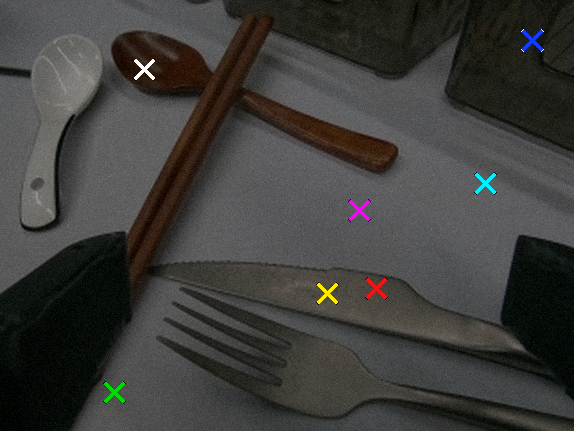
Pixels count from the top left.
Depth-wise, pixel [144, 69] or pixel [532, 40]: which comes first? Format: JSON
{"value": "pixel [532, 40]"}
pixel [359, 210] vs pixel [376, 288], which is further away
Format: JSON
{"value": "pixel [359, 210]"}
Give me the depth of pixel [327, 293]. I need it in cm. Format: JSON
{"value_cm": 13.7}
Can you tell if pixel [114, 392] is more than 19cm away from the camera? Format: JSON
{"value": false}
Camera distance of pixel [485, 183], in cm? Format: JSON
{"value_cm": 16.3}
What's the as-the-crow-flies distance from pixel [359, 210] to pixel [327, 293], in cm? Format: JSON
{"value_cm": 4.0}
